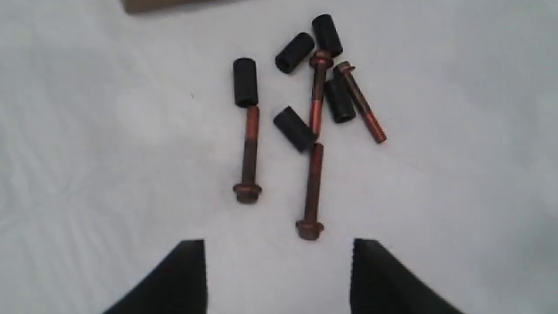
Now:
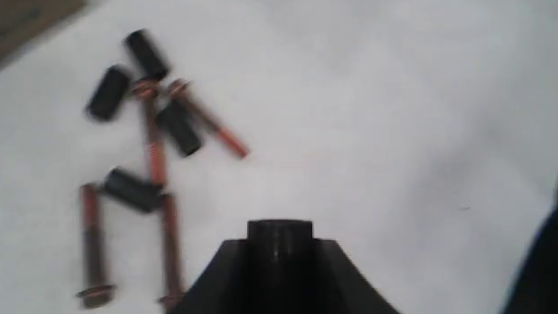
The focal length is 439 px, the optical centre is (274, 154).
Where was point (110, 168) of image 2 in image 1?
[283, 106]
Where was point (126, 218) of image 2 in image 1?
[283, 149]
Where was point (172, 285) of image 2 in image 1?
[308, 214]
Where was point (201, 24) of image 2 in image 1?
[374, 27]
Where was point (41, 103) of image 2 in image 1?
[246, 41]
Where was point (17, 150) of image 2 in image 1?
[221, 68]
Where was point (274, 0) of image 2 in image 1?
[434, 29]
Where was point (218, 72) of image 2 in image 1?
[378, 68]
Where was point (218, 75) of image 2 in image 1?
[377, 70]
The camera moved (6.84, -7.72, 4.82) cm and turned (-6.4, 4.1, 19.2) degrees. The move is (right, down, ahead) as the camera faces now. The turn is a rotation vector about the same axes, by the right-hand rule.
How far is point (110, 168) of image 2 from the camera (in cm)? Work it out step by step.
In image 1: (283, 106)
Lens distortion: small
Without the rotation = (283, 106) rotated by (6.4, -4.1, -19.2) degrees = (227, 61)
Disparity in x = 227 - 110 = 117 px
Pixels from centre = 227 - 274 = -47 px
Depth = (focal length * move right - pixels from centre * move ahead) / disparity = (439 * 6.84 - (-47) * 4.82) / 117 = (3002.76 - (-226.54)) / 117 = 3229.3 / 117 = 27.6 cm
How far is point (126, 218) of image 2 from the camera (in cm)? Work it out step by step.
In image 1: (283, 149)
Lens distortion: small
Without the rotation = (283, 149) rotated by (6.4, -4.1, -19.2) degrees = (242, 103)
Disparity in x = 242 - 126 = 116 px
Pixels from centre = 242 - 274 = -32 px
Depth = (focal length * move right - pixels from centre * move ahead) / disparity = (439 * 6.84 - (-32) * 4.82) / 116 = (3002.76 - (-154.24)) / 116 = 3157 / 116 = 27.2 cm
